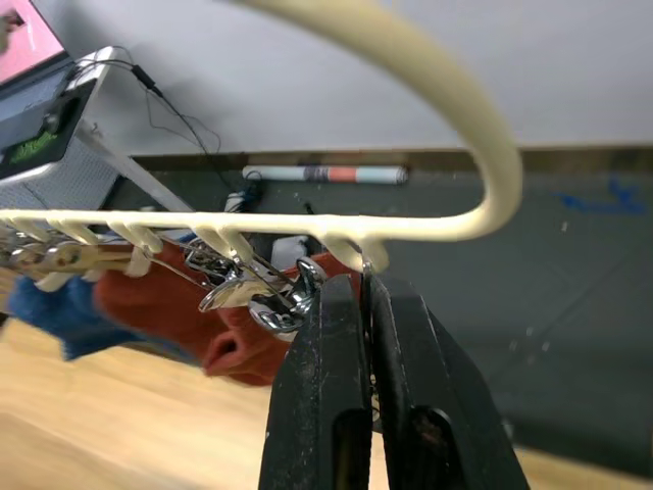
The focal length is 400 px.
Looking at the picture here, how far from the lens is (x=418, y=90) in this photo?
0.090m

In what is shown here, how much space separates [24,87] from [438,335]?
140.2 cm

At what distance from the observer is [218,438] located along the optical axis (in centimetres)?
36.1

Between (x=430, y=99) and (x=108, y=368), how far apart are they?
1.570 feet

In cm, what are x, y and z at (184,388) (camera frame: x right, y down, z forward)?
(-14.2, 14.5, 39.5)

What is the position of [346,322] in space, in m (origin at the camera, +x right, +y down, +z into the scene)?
(0.004, 0.015, 0.074)

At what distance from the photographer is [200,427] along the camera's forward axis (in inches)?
14.67

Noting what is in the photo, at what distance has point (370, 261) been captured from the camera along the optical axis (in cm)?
9.2

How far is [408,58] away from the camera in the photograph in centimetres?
8.5

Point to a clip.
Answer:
(277, 300)

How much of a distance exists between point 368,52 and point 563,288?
102.9cm

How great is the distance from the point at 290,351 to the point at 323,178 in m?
1.263

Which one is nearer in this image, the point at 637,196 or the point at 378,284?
the point at 378,284

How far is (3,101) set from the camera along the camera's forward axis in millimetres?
1110

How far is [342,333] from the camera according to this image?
0.233ft

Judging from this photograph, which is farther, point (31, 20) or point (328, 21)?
point (31, 20)

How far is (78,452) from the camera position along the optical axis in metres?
0.410

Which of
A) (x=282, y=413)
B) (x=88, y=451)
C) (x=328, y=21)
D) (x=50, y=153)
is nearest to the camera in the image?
(x=282, y=413)
